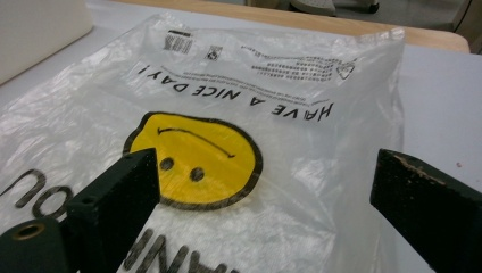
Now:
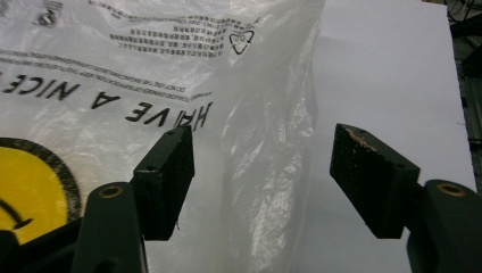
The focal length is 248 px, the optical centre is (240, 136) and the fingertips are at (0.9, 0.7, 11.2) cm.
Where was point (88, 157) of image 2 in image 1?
[253, 130]
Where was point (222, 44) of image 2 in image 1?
[330, 73]
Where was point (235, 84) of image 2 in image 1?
[341, 95]
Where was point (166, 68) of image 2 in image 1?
[291, 87]
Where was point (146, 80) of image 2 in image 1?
[279, 92]
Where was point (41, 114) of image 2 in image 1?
[221, 106]
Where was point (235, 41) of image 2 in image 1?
[341, 71]
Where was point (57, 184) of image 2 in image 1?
[245, 141]
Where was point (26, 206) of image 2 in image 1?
[230, 149]
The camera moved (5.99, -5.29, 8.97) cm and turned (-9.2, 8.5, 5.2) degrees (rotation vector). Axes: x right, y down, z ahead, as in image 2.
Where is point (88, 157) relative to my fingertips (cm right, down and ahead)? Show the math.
In image 1: (253, 130)
Lens distortion: small
Without the rotation = (253, 130) rotated by (9.2, -8.5, -5.2) degrees = (214, 90)
Shift in x = 214 - 88 = 126 px
Pixels from centre = 214 - 240 = -26 px
Depth = (focal length × move right - pixels from centre × move ahead) / shift = (248 × 5.99 - (-26) × 8.97) / 126 = (1485.52 - (-233.22)) / 126 = 1718.74 / 126 = 13.6 cm
Right of the camera = (x - centre x) × depth / focal length = (88 - 240) × 13.6 / 248 = -8.3 cm
Down from the camera = (y - centre y) × depth / focal length = (157 - 136) × 13.6 / 248 = 1.2 cm
From the fingertips = (right, down, depth) - fingertips = (-8.3, 1.2, 13.6) - (0.9, 0.7, 11.2) = (-9.2, 0.5, 2.4) cm
Is that point where the fingertips would close? no
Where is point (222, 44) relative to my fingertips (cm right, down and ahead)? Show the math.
In image 1: (330, 73)
Lens distortion: small
Without the rotation = (330, 73) rotated by (9.2, -8.5, -5.2) degrees = (286, 25)
Shift in x = 286 - 222 = 64 px
Pixels from centre = 286 - 240 = 46 px
Depth = (focal length × move right - pixels from centre × move ahead) / shift = (248 × 5.99 - 46 × 8.97) / 64 = (1485.52 - 412.62) / 64 = 1072.9 / 64 = 16.8 cm
Right of the camera = (x - centre x) × depth / focal length = (222 - 240) × 16.8 / 248 = -1.2 cm
Down from the camera = (y - centre y) × depth / focal length = (44 - 136) × 16.8 / 248 = -6.2 cm
From the fingertips = (right, down, depth) - fingertips = (-1.2, -6.2, 16.8) - (0.9, 0.7, 11.2) = (-2.1, -6.9, 5.6) cm
Is that point where the fingertips would close? no
